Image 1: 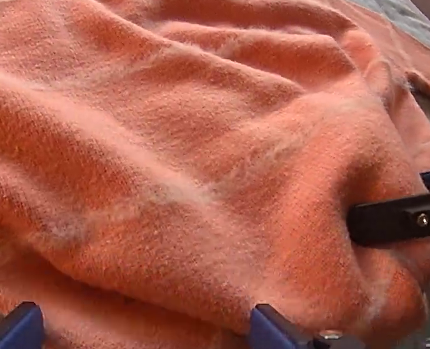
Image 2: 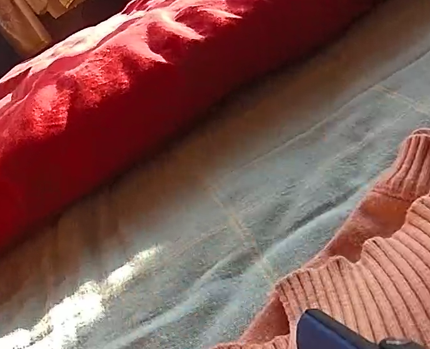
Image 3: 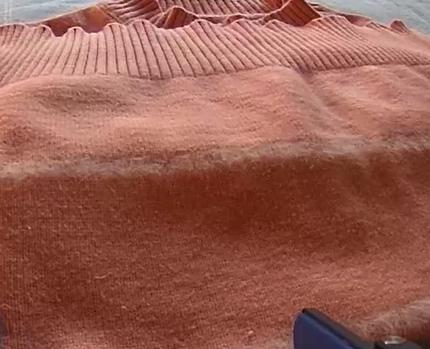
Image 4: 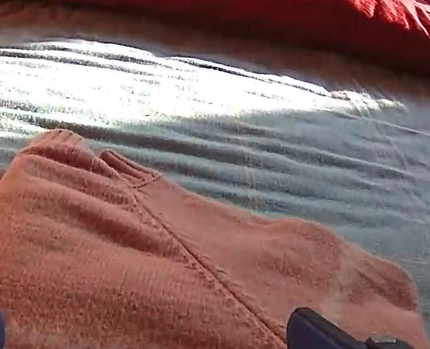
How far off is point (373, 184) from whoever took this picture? 41.3 cm.
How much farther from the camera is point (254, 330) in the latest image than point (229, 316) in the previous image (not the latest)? 2.5 cm.
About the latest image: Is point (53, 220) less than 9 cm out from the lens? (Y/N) N.
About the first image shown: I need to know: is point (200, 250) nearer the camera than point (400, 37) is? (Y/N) Y.
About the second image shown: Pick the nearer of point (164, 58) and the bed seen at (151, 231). The bed seen at (151, 231).
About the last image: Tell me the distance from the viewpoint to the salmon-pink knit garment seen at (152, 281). 19.6 cm.
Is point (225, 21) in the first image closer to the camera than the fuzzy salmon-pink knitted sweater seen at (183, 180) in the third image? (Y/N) N.
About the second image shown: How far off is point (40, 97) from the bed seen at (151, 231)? 22.6 cm.
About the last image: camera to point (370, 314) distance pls 21.8 cm.
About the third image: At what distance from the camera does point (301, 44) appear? 31.3 cm.
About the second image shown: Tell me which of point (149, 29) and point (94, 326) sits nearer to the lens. Point (94, 326).
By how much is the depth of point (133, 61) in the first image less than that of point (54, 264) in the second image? 13.3 cm.
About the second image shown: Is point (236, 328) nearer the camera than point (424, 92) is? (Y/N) Y.
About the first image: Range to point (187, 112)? 23.5 cm.
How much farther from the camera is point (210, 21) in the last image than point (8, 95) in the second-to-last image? 43.2 cm.
